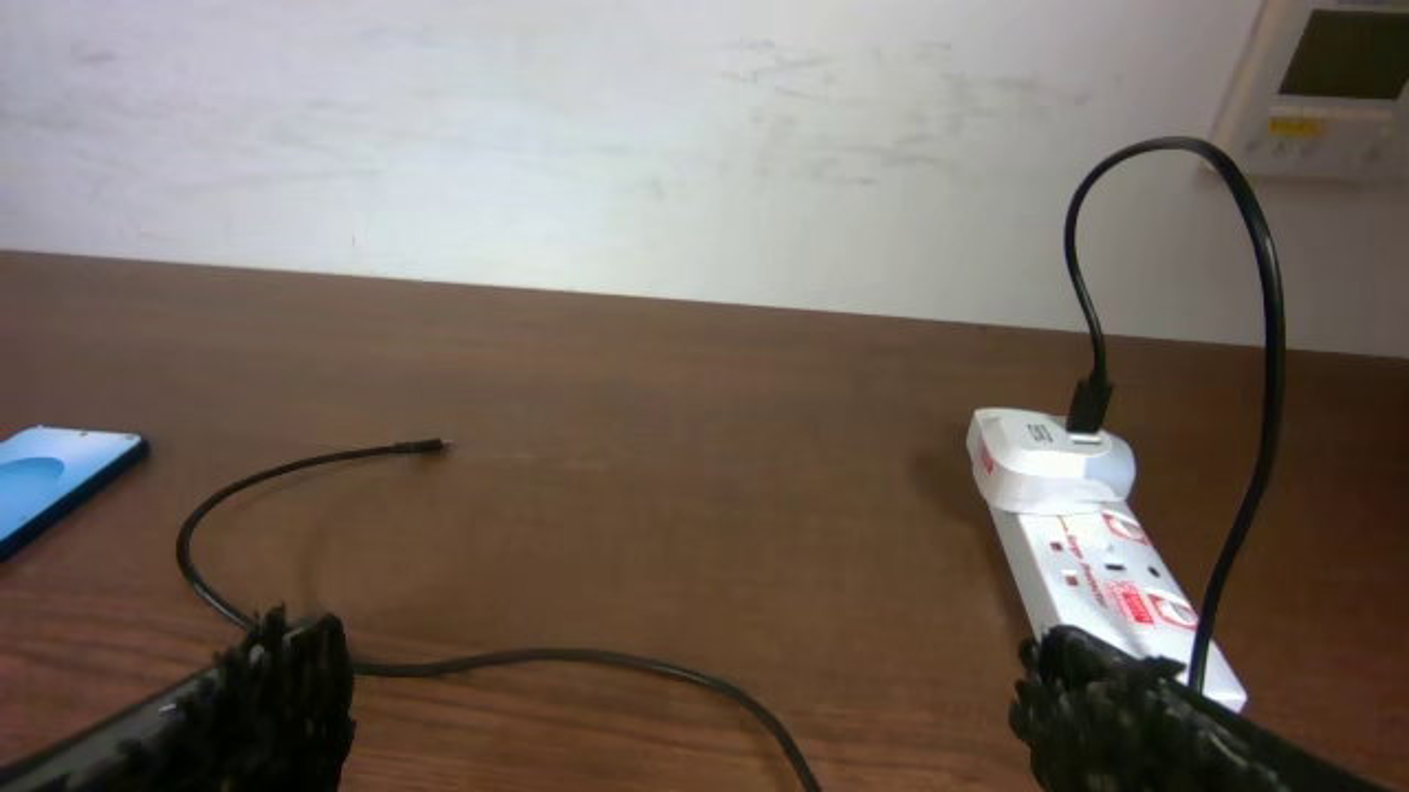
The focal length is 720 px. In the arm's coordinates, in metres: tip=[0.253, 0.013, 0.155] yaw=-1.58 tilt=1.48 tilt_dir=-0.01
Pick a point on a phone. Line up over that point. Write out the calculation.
Phone: pixel (60, 463)
Going straight down, the gripper lands: below the image
Offset right in the image ≈ -0.337 m
Offset up in the image ≈ 0.240 m
Image right, in the arm's axes = (cos(yaw), sin(yaw)) = (cos(-1.58), sin(-1.58)) = (-0.009, -1.000)
Image up, in the arm's axes = (-sin(yaw), cos(yaw)) = (1.000, -0.009)
Move = offset right × image right + offset up × image up = -0.337 × (-0.009, -1.000) + 0.240 × (1.000, -0.009) = (0.243, 0.335) m
Goal = tip + move = (0.253, 0.013) + (0.243, 0.335) = (0.496, 0.348) m
Length of the move = √(0.243² + 0.335²) = 0.414 m
Lined up to begin with (within 0.02 m)? 0.414 ≥ 0.02, so no
